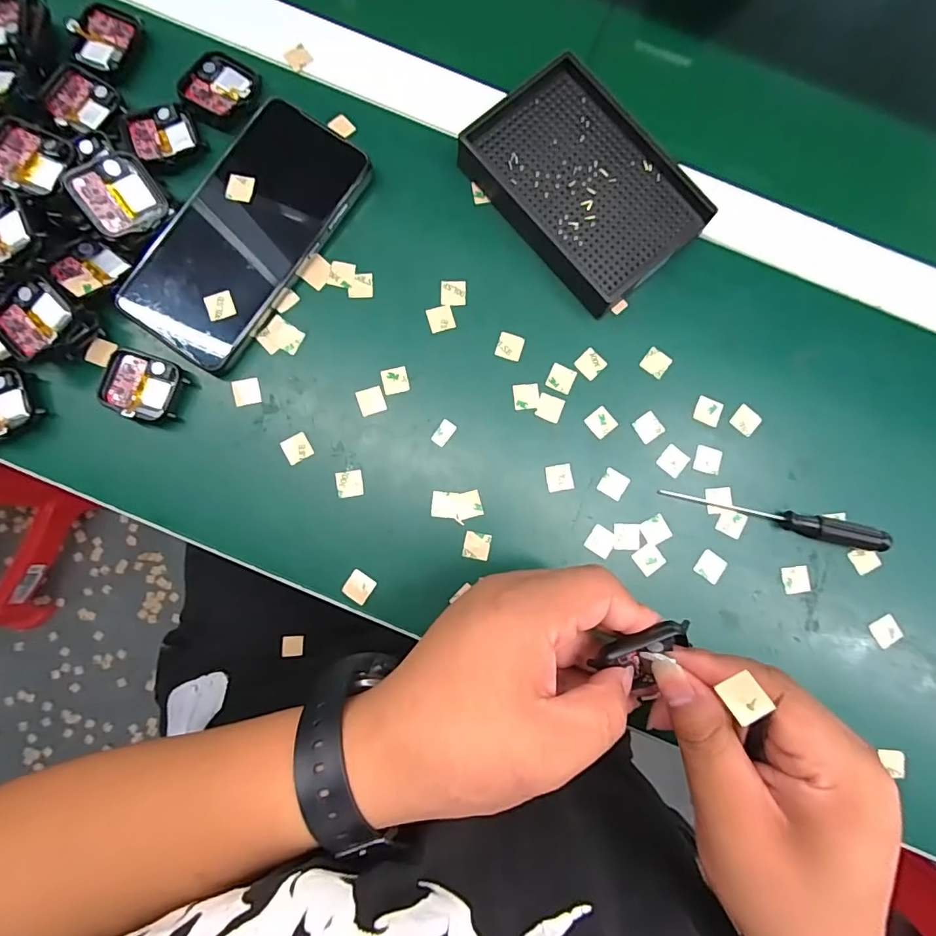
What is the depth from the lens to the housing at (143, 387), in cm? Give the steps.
Edge pixels: (103, 374), (178, 402)
Real span parallel to the image plane: about 4.7 cm
Apparent span = sqrt((178 - 103)^2 + (402 - 374)^2) = 80 px
Focal length: about 490 px
Depth = focal length * real span / apparent span = 490 * 4.7 / 80 = 28.8 cm
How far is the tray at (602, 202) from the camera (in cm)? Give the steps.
Edge pixels: (505, 96), (660, 267)
Real span parallel to the image plane: about 14.3 cm
Apparent span = sqrt((660 - 505)^2 + (267 - 96)^2) = 231 px
Depth = focal length * real span / apparent span = 490 * 14.3 / 231 = 30.3 cm
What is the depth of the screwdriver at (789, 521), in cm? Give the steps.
Edge pixels: (659, 490), (891, 544)
Real span parallel to the image plane: about 14.1 cm
Apparent span = sqrt((891 - 659)^2 + (544 - 490)^2) = 238 px
Depth = focal length * real span / apparent span = 490 * 14.1 / 238 = 29.0 cm
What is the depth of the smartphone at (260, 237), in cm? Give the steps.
Edge pixels: (327, 128), (163, 343)
Real span parallel to the image plane: about 16.5 cm
Apparent span = sqrt((327 - 163)^2 + (343 - 128)^2) = 270 px
Depth = focal length * real span / apparent span = 490 * 16.5 / 270 = 29.9 cm
